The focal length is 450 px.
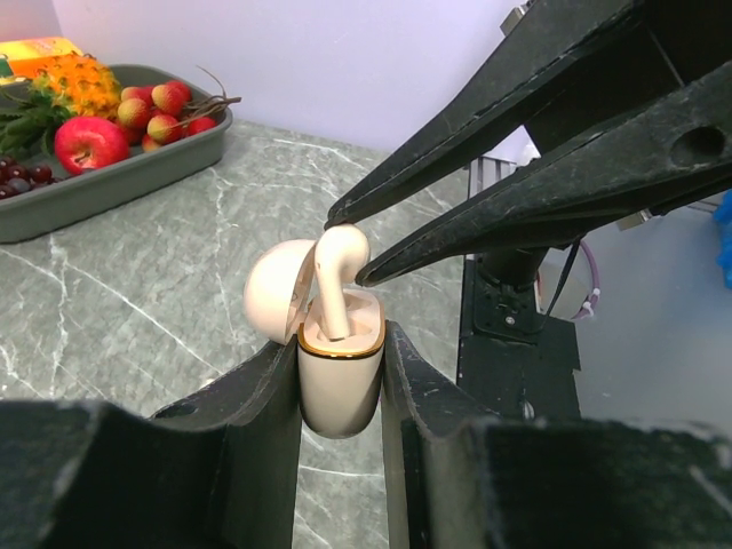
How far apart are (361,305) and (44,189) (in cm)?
45.7

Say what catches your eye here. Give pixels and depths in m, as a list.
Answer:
- rounded plastic charging case (340, 395): 0.109 m
- shallow plastic tray (93, 189): 0.481 m
- short-stemmed plastic earbud (340, 267): 0.115 m

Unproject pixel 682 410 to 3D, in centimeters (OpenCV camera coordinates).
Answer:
(30.7, 12.8, 42.8)

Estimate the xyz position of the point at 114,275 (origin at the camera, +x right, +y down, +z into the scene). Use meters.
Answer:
(-0.256, -0.002, 0.456)

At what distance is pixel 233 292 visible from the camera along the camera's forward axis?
0.462 meters

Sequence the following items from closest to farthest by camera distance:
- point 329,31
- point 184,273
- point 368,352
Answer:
point 368,352 < point 184,273 < point 329,31

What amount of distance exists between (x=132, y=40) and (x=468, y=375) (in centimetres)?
74.3

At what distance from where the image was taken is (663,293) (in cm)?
55.2

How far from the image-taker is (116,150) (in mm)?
523

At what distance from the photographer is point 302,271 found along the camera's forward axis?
0.113 metres

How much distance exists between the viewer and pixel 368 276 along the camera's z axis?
4.67 inches

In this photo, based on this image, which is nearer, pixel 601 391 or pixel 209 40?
pixel 601 391

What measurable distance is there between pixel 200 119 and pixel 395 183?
0.560 meters

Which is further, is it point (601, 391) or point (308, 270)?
point (601, 391)

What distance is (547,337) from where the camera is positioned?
1.549ft

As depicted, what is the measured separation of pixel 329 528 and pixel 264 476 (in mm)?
271

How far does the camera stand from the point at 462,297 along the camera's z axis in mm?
504

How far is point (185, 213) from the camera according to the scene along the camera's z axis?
21.35 inches
